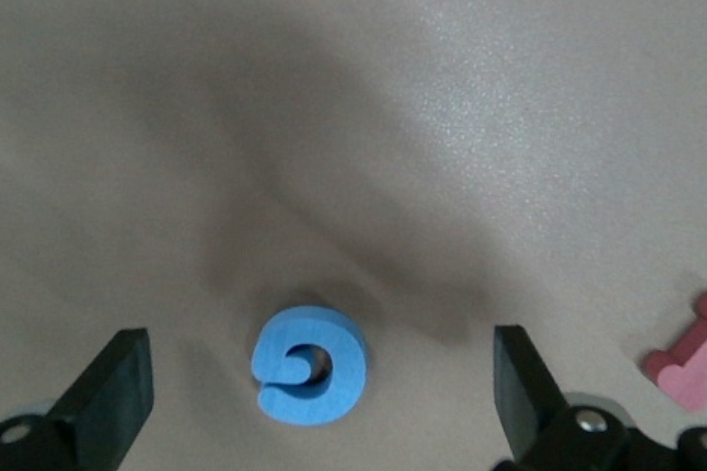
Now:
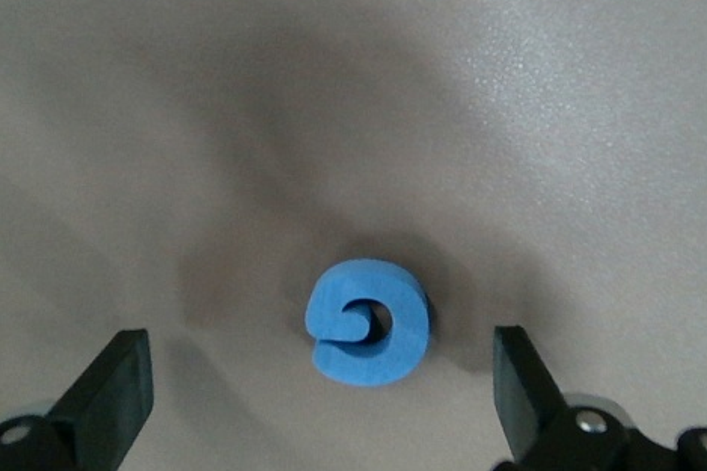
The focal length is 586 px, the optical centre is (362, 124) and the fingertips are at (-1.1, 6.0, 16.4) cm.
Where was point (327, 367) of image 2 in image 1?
[272, 408]
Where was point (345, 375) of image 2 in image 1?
[289, 415]
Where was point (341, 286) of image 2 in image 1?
[285, 332]
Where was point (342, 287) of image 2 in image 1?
[286, 333]
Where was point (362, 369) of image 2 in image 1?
[304, 409]
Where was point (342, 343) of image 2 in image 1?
[285, 385]
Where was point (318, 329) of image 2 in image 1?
[263, 373]
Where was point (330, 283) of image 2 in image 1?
[275, 330]
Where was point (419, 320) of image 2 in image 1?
[357, 362]
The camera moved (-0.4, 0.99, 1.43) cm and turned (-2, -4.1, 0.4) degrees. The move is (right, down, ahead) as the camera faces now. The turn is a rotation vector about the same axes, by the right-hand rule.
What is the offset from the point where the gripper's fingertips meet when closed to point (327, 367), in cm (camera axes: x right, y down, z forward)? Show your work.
Same point in image 1: (272, 408)
Lens distortion: small
Without the rotation = (272, 408) rotated by (2, 4.1, -0.4) degrees = (317, 381)
Disparity in y = 381 - 367 = 14 px
Pixels from centre = 381 - 124 = 257 px
Depth = (focal length * move down - pixels from centre * move ahead) / disparity = (586 * 0.99 - 257 * 1.43) / 14 = (580.14 - 367.51) / 14 = 212.63 / 14 = 15.2 cm
Right of the camera = (x - centre x) * depth / focal length = (327 - 362) * 15.2 / 586 = -0.9 cm
Down from the camera = (y - centre y) * depth / focal length = (367 - 124) * 15.2 / 586 = 6.3 cm
Offset = (right, down, depth) - fingertips = (-0.9, 6.3, 15.2) - (-1.1, 6.0, 16.4) = (0.2, 0.3, -1.2) cm
Between the fingers? yes
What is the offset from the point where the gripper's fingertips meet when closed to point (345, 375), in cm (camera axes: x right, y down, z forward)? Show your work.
Same point in image 1: (289, 415)
Lens distortion: small
Without the rotation = (289, 415) rotated by (2, 4.1, -0.4) degrees = (334, 389)
Disparity in y = 389 - 375 = 14 px
Pixels from centre = 389 - 124 = 265 px
Depth = (focal length * move down - pixels from centre * move ahead) / disparity = (586 * 0.99 - 265 * 1.43) / 14 = (580.14 - 378.95) / 14 = 201.19 / 14 = 14.4 cm
Right of the camera = (x - centre x) * depth / focal length = (345 - 362) * 14.4 / 586 = -0.4 cm
Down from the camera = (y - centre y) * depth / focal length = (375 - 124) * 14.4 / 586 = 6.2 cm
Offset = (right, down, depth) - fingertips = (-0.4, 6.2, 14.4) - (-1.1, 6.0, 16.4) = (0.7, 0.2, -2.0) cm
Between the fingers? yes
